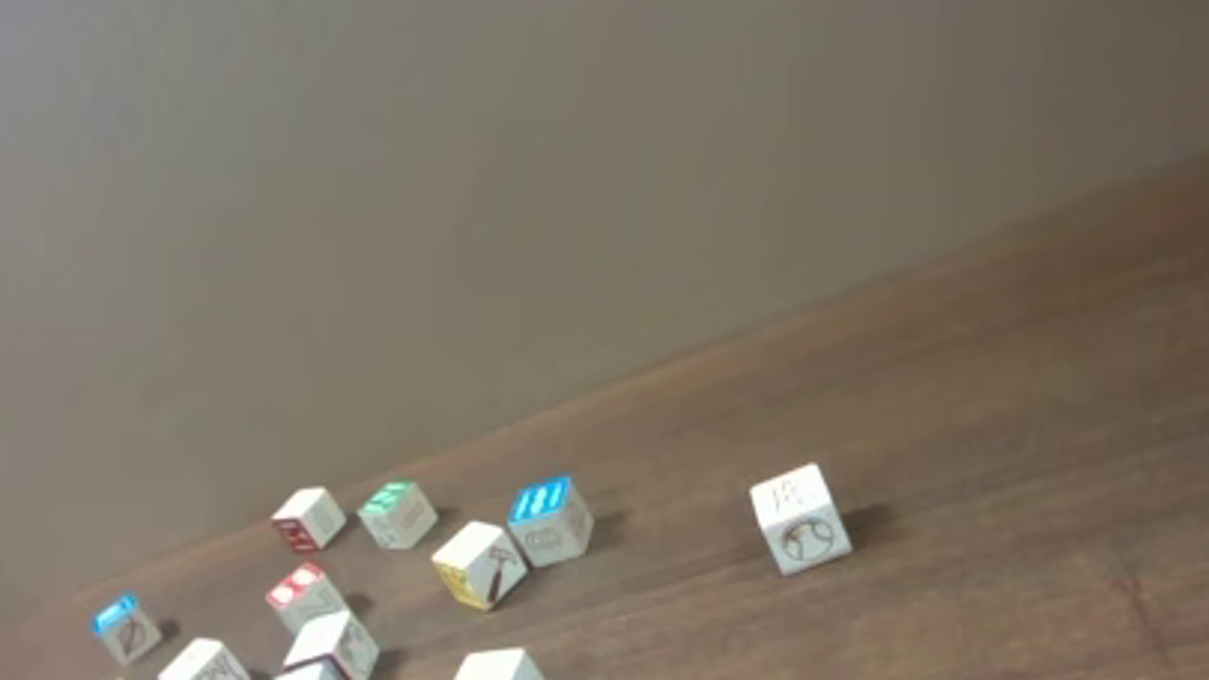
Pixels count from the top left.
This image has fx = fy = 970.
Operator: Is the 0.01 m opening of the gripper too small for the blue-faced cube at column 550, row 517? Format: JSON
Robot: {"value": true}
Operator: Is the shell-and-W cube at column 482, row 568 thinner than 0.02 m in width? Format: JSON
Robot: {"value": false}
